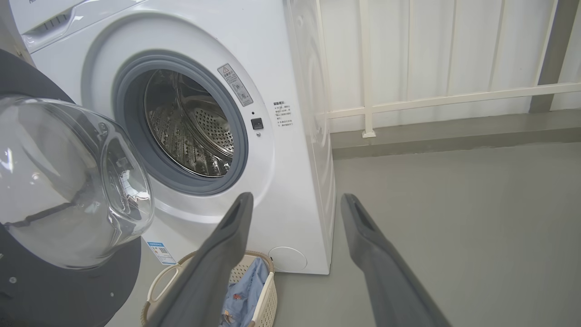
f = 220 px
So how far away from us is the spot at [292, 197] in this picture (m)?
0.508 m
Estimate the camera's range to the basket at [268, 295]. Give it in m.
0.493 m
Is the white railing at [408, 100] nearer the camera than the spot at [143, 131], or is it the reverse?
the spot at [143, 131]
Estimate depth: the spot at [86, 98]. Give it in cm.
50.6 cm
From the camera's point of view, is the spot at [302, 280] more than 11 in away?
yes
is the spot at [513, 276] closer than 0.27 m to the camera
no
